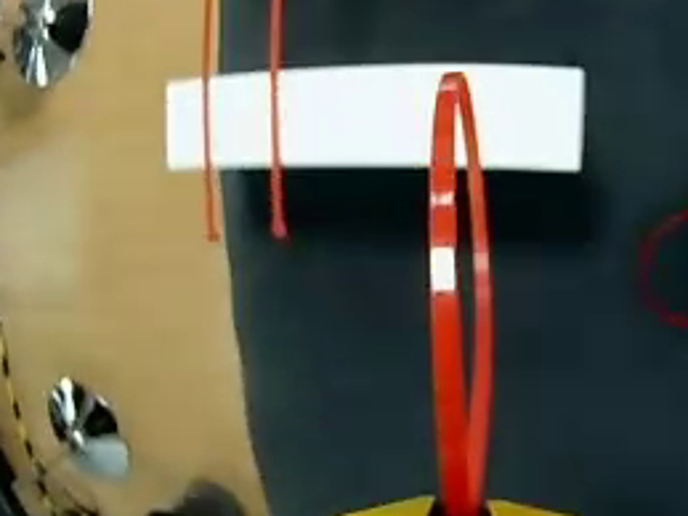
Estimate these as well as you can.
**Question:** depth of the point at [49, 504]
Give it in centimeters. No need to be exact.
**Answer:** 197

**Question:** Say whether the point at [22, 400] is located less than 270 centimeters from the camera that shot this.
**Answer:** Yes.

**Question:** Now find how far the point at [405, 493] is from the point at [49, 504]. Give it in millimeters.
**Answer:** 2115

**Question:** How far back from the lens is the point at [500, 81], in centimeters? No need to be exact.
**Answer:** 31

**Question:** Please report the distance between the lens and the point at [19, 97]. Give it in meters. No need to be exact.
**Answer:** 1.55

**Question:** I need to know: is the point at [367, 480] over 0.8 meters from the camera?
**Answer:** No.

